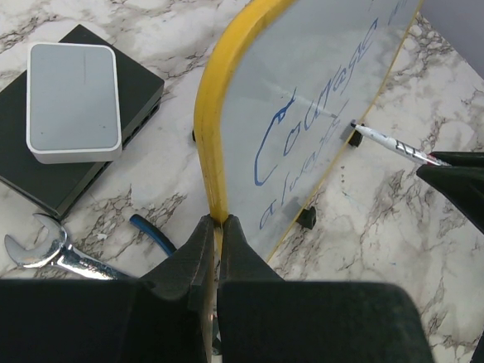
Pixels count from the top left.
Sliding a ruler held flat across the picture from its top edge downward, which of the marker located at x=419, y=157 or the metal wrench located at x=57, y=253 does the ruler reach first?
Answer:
The marker
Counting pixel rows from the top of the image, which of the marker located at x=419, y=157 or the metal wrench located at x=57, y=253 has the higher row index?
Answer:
The metal wrench
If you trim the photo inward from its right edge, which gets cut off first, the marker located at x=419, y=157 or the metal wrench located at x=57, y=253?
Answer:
The marker
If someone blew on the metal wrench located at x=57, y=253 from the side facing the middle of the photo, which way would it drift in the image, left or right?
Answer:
Left
